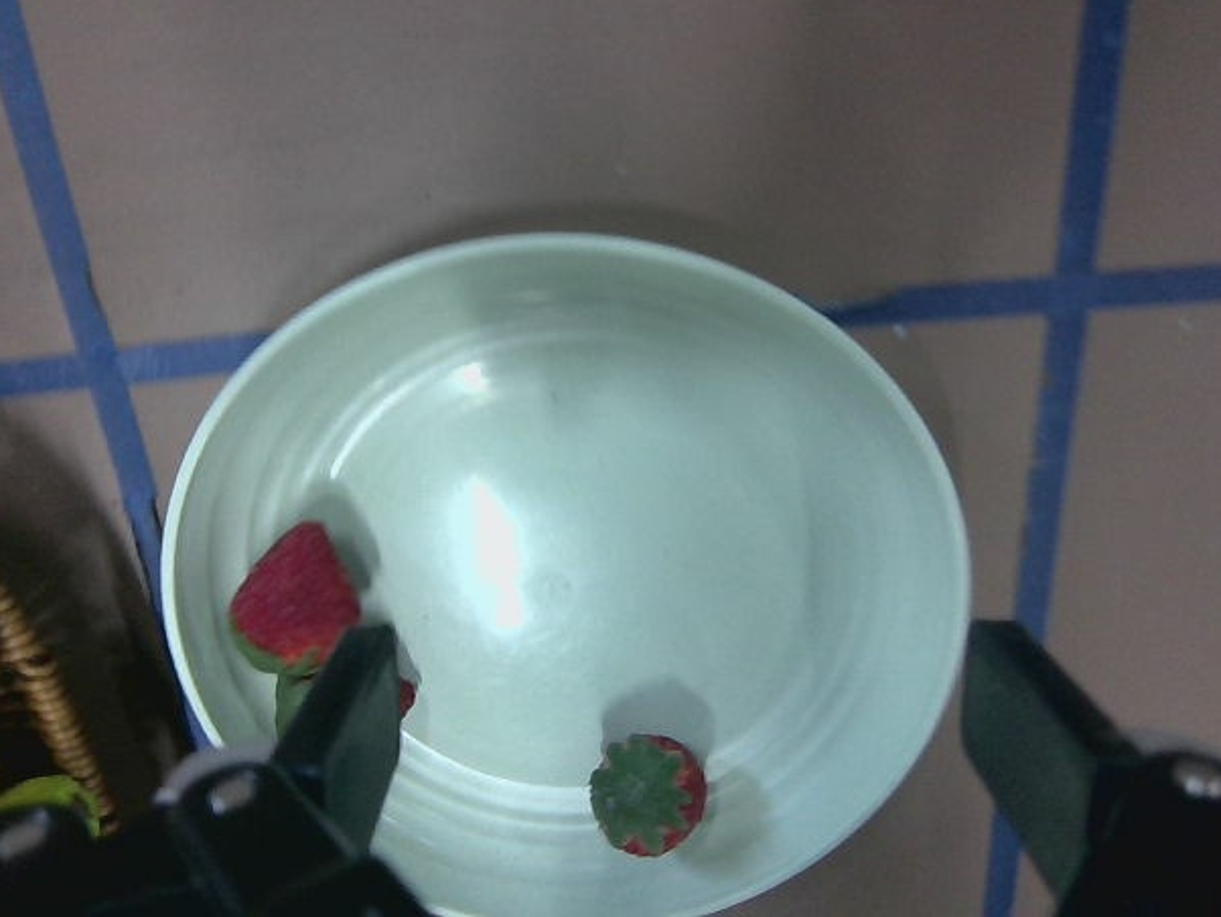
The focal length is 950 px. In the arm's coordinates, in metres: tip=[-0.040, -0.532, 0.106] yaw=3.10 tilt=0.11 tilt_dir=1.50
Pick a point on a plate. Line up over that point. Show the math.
Plate: pixel (613, 473)
Going straight down, the gripper lands at: (664, 479)
Offset right in the picture: about -0.013 m
Offset up in the picture: about 0.001 m
Picture right, in the arm's axes = (cos(yaw), sin(yaw)) = (cos(3.10), sin(3.10)) = (-0.999, 0.042)
Picture up, in the arm's axes = (-sin(yaw), cos(yaw)) = (-0.042, -0.999)
Move = offset right * picture right + offset up * picture up = -0.013 * (-0.999, 0.042) + 0.001 * (-0.042, -0.999) = (0.013, -0.002) m
New position = tip + move = (-0.040, -0.532) + (0.013, -0.002) = (-0.027, -0.534) m
Length of the move = sqrt(0.013^2 + (-0.002)^2) = 0.013 m
Lined up before the move (within 0.02 m)? 0.013 < 0.02, so yes
